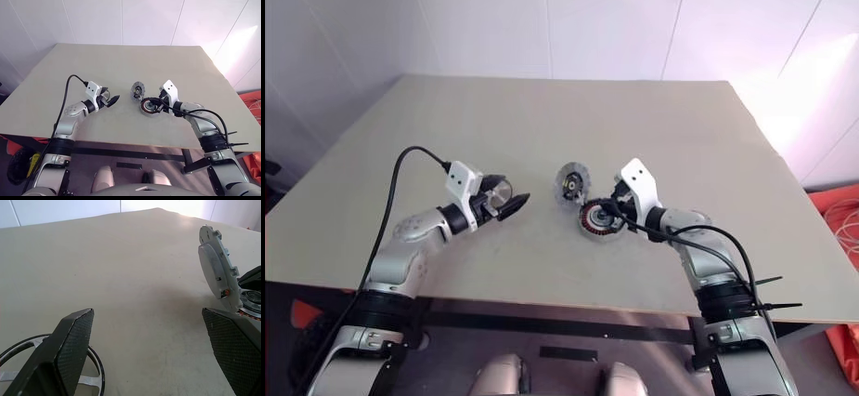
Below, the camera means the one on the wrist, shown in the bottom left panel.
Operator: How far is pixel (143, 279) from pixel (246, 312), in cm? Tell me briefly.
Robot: The actual distance between pixel (143, 279) and pixel (246, 312) is close to 15.8 cm.
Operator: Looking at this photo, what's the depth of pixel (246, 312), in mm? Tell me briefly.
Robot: Looking through the camera, pixel (246, 312) is about 197 mm away.
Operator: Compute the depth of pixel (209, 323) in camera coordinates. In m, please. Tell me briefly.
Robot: Pixel (209, 323) has a depth from the camera of 0.096 m.
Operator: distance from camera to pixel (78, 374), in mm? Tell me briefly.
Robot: The z-distance from the camera to pixel (78, 374) is 75 mm.
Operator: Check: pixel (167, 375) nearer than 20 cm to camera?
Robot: Yes.
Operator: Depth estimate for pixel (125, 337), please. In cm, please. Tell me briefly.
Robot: Seen from the camera, pixel (125, 337) lies at a depth of 18.3 cm.
